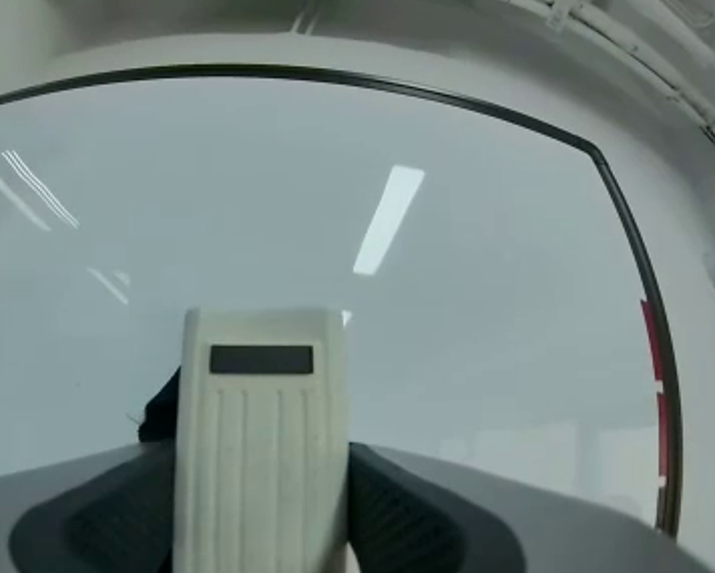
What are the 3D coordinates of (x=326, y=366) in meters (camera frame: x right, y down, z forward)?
(-0.009, 0.025, 0.092)

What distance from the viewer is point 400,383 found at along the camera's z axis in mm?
140

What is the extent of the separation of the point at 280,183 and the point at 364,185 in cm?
5.1

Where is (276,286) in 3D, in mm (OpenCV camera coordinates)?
(-39, 0, 145)

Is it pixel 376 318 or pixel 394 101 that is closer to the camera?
pixel 376 318

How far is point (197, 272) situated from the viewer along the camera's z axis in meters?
0.14

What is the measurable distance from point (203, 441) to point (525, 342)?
0.531 ft

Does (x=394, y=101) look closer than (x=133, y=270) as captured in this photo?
No

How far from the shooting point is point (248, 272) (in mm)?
145

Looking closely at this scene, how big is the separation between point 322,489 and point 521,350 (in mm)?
127

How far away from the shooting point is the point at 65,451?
0.281 ft

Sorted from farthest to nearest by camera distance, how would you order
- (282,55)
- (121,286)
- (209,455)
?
(282,55), (121,286), (209,455)

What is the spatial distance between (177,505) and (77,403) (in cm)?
8.5

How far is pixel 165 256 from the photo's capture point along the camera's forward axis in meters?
0.14

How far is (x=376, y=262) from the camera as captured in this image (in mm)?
163

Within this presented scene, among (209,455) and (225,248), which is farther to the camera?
(225,248)

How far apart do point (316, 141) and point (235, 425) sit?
181 millimetres

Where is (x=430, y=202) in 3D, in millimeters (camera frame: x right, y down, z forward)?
(46, -51, 191)

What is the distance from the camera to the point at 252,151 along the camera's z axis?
180mm

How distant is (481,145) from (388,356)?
18.3cm

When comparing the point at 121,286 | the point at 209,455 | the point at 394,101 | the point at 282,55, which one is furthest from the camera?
the point at 282,55

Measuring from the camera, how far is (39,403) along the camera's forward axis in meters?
0.09

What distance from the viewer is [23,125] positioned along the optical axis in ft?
0.51
